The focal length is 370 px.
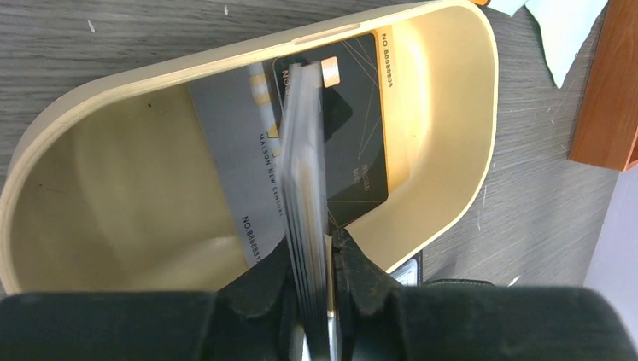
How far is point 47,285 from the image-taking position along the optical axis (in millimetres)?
98

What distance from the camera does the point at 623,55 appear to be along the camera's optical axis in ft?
1.058

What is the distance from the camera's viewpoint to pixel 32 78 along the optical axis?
0.104 m

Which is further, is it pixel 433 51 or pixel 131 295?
pixel 433 51

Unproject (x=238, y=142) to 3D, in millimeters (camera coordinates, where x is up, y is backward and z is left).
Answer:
(15, -141, 30)

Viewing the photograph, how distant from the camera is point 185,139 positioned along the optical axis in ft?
0.435

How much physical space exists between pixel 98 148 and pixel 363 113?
10.5 cm

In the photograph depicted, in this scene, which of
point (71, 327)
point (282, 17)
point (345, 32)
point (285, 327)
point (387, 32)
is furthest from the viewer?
point (387, 32)

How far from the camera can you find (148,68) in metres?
0.099

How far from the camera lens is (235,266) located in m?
0.161

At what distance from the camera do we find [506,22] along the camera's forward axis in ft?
0.782

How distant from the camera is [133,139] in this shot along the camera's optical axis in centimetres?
12.2

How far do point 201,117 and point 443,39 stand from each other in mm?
115

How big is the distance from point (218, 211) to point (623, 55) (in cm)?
37.6

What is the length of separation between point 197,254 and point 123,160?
1.89 inches

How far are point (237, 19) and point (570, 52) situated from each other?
0.296 meters

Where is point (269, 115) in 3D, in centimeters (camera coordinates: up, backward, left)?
(2.5, -14.4, 1.9)

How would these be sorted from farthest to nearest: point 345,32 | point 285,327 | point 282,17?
point 282,17, point 345,32, point 285,327

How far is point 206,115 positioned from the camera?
0.132 metres

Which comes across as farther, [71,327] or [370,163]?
[370,163]

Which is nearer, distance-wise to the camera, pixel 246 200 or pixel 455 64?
pixel 246 200

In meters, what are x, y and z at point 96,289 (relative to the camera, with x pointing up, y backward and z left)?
(-0.037, -0.125, 0.076)

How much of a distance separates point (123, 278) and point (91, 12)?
3.46 inches
